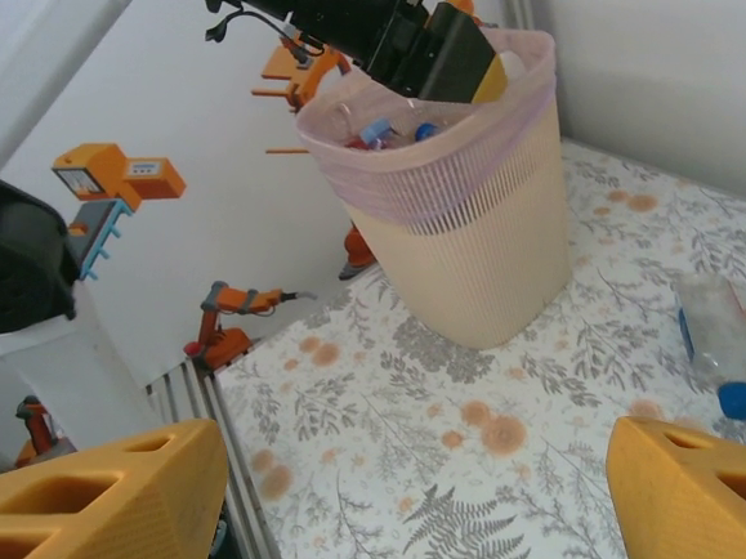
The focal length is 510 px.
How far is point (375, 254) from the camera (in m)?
0.618
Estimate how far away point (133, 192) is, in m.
0.661
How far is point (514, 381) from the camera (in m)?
0.576
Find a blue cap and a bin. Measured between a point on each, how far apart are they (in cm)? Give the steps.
Blue cap: at (740, 405), depth: about 44.1 cm
Bin: at (459, 211), depth: about 47.1 cm
Difference across the image: about 29.8 cm
Depth difference = 47.1 - 44.1 = 3.0 cm
Straight-line distance = sqrt(difference across the image^2 + depth difference^2) = sqrt(29.8^2 + 3.0^2) = 30.0 cm
